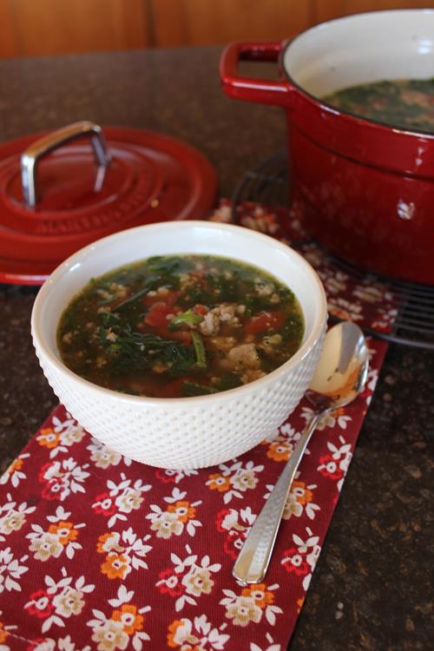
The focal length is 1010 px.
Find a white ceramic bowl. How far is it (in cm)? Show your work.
Position in the image: (198, 414)
Edges: (39, 357), (320, 349)
Span in pixels = sqrt((320 - 39)**2 + (357 - 349)**2) = 281 px
Real span ~ 13.7 cm
Distance from the camera = focal length * real span / span in pixels = 1010 * 13.7 / 281 = 49.2 cm
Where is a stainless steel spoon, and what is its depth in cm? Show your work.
Position in the image: (326, 399)
Edges: (243, 584), (358, 326)
Span in pixels = sqrt((358 - 243)**2 + (584 - 326)**2) = 282 px
Real span ~ 15.8 cm
Distance from the camera = focal length * real span / span in pixels = 1010 * 15.8 / 282 = 56.6 cm
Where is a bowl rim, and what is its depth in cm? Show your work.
Position in the image: (187, 399)
Edges: (30, 324), (325, 311)
Span in pixels = sqrt((325 - 30)**2 + (324 - 311)**2) = 295 px
Real span ~ 14.4 cm
Distance from the camera = focal length * real span / span in pixels = 1010 * 14.4 / 295 = 49.3 cm
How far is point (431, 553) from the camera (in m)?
0.494
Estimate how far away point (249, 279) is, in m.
0.572
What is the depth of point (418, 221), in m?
0.593
